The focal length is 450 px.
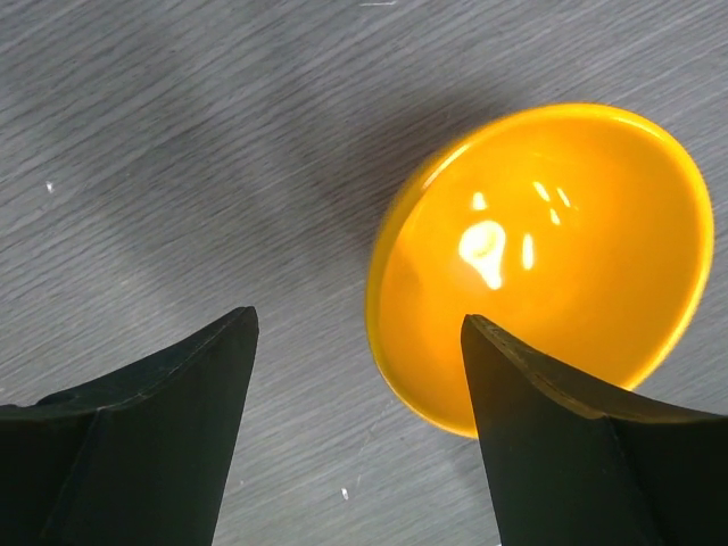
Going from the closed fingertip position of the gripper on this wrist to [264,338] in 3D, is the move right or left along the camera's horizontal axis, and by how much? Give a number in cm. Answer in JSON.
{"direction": "left", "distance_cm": 4.1}

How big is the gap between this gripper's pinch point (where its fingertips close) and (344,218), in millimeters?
48

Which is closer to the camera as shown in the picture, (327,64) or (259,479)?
(327,64)

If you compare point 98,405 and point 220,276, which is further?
point 220,276

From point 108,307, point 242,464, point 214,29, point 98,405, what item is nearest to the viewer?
point 98,405

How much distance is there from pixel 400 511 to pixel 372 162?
19.0 centimetres

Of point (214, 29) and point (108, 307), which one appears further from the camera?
point (108, 307)

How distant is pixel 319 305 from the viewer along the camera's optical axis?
189 millimetres

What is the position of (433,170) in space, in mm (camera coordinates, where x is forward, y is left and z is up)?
(116, -18, 27)

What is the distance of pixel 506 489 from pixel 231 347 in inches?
3.14

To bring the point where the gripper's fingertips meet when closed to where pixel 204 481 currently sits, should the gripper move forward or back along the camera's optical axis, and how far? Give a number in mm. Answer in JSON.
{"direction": "back", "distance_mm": 44}

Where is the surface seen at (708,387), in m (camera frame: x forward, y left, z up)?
(0.246, -0.191, -0.064)

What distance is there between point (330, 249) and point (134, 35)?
3.87 inches

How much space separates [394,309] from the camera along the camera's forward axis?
15.3cm

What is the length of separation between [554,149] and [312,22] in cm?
9.3

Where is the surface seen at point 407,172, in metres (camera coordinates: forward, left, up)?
(0.174, -0.016, 0.039)

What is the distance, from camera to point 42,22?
0.138m

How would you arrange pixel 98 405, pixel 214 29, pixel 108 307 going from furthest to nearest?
pixel 108 307, pixel 214 29, pixel 98 405

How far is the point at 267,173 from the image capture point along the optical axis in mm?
166

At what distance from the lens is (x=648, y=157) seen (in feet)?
0.427

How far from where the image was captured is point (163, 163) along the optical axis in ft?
0.521

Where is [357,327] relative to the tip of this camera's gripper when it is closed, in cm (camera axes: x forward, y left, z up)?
(4.7, 0.1, -0.6)

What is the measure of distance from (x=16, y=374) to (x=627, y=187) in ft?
0.797

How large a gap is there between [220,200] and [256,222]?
0.051ft

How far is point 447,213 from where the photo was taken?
0.558 feet

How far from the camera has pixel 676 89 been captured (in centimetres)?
17.7

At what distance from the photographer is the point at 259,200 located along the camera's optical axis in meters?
0.169
